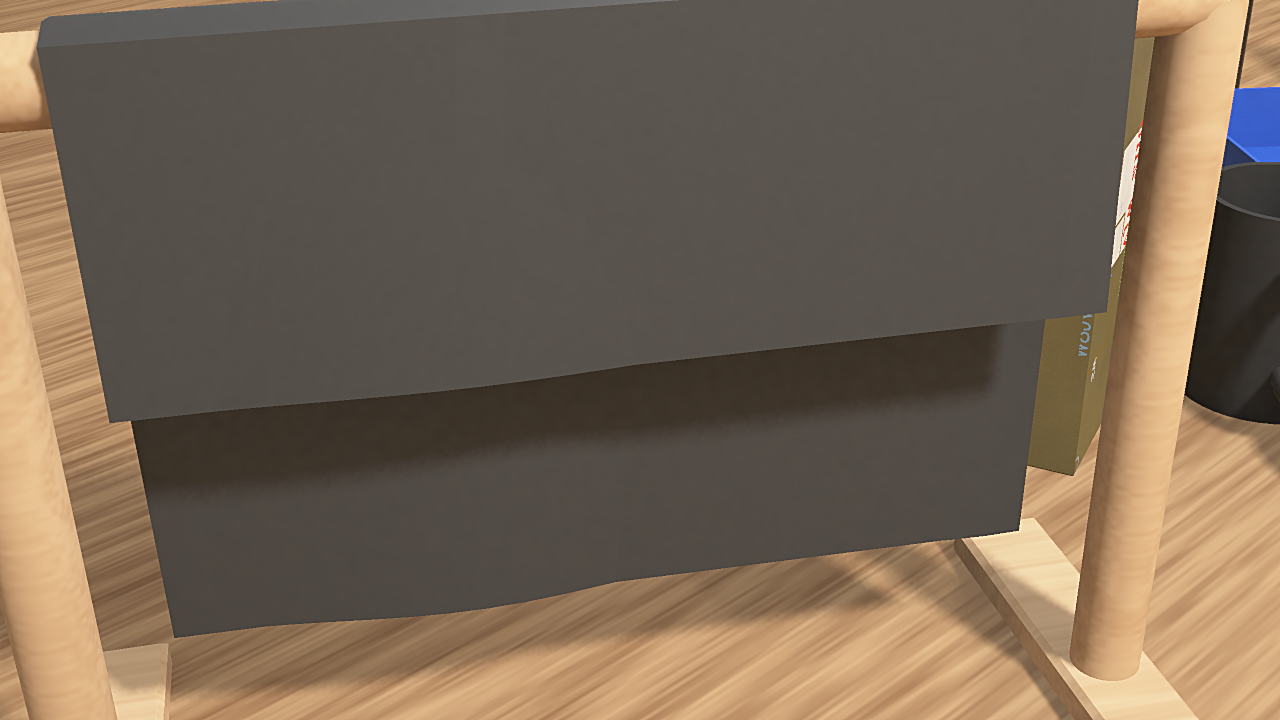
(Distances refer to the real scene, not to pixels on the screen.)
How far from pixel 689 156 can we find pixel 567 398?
0.086 m

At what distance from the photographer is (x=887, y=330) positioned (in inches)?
15.39

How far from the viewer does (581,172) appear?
1.168ft

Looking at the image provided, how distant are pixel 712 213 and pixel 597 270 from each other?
0.099 feet

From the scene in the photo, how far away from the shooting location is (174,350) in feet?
1.163

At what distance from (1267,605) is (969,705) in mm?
119

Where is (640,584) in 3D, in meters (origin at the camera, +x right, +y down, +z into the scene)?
(0.000, 0.077, 0.540)

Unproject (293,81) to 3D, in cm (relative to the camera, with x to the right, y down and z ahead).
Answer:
(-7.4, -5.9, 33.4)

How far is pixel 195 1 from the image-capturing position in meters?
1.248

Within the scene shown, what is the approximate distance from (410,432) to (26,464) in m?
0.094

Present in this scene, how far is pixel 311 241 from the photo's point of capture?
1.147 feet

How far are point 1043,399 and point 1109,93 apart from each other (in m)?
0.230

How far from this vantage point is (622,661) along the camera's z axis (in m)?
0.503

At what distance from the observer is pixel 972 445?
45.2 centimetres

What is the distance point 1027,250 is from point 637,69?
0.365 feet

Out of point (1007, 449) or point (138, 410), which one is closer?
point (138, 410)

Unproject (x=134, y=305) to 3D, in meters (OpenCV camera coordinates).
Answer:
(-0.112, -0.012, 0.348)

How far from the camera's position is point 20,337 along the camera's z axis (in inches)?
13.92

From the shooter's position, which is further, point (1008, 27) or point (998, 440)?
point (998, 440)

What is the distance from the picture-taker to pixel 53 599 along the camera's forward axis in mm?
381

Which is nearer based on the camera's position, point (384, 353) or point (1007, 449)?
point (384, 353)
